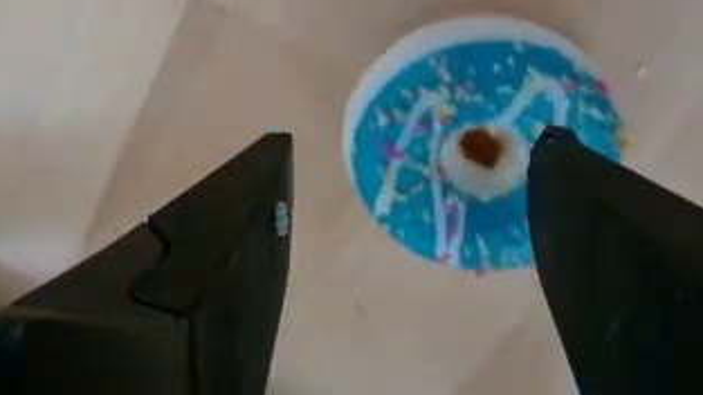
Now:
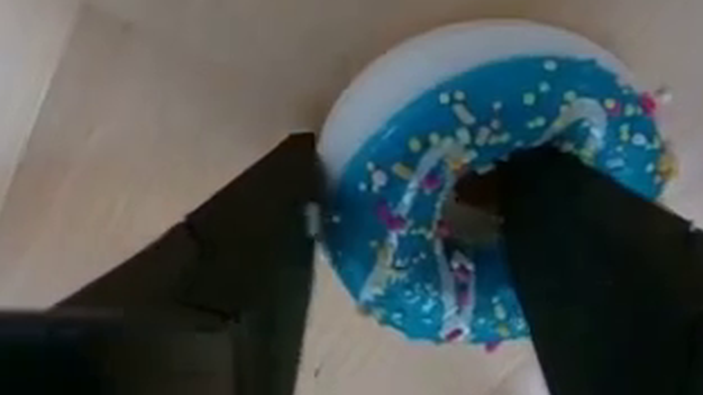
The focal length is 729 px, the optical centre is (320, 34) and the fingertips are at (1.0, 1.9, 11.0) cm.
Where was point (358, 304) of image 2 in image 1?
[373, 219]
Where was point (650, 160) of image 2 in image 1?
[607, 131]
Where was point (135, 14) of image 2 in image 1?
out of view
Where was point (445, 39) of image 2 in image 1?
[444, 25]
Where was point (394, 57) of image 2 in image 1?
[408, 37]
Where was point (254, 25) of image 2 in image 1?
[315, 9]
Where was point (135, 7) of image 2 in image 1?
out of view
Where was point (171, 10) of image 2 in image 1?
out of view
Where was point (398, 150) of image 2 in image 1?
[395, 97]
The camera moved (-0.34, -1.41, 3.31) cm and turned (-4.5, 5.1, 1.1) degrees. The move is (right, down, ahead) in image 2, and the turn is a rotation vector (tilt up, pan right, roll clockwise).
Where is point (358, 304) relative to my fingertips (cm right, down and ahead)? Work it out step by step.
Same point in image 1: (373, 219)
Lens distortion: small
Without the rotation = (373, 219) rotated by (4.5, -5.1, -1.1) degrees = (311, 158)
Disparity in y = 158 − 304 = -146 px
Pixels from centre = 158 − 34 = 124 px
Depth = (focal length × move down − pixels from centre × move ahead) / disparity = (729 × (-1.41) − 124 × 3.31) / (-146) = (-1027.89 − 410.44) / (-146) = -1438.33 / (-146) = 9.9 cm
Right of the camera = (x − centre x) × depth / focal length = (358 − 320) × 9.9 / 729 = 0.5 cm
Down from the camera = (y − centre y) × depth / focal length = (304 − 34) × 9.9 / 729 = 3.7 cm
From the fingertips = (right, down, depth) − fingertips = (0.5, 3.7, 9.9) − (1.0, 1.9, 11.0) = (-0.5, 1.8, -1.1) cm
Is that point where the fingertips would close? maybe
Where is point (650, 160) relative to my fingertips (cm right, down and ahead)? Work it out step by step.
Same point in image 1: (607, 131)
Lens distortion: small
Without the rotation = (607, 131) rotated by (4.5, -5.1, -1.1) degrees = (534, 66)
Disparity in x = 534 − 650 = -116 px
Pixels from centre = 534 − 320 = 214 px
Depth = (focal length × move right − pixels from centre × move ahead) / disparity = (729 × (-0.34) − 214 × 3.31) / (-116) = (-247.86 − 708.34) / (-116) = -956.2 / (-116) = 8.2 cm
Right of the camera = (x − centre x) × depth / focal length = (650 − 320) × 8.2 / 729 = 3.7 cm
Down from the camera = (y − centre y) × depth / focal length = (160 − 34) × 8.2 / 729 = 1.4 cm
From the fingertips = (right, down, depth) − fingertips = (3.7, 1.4, 8.2) − (1.0, 1.9, 11.0) = (2.7, -0.5, -2.8) cm
Is that point where the fingertips would close? maybe
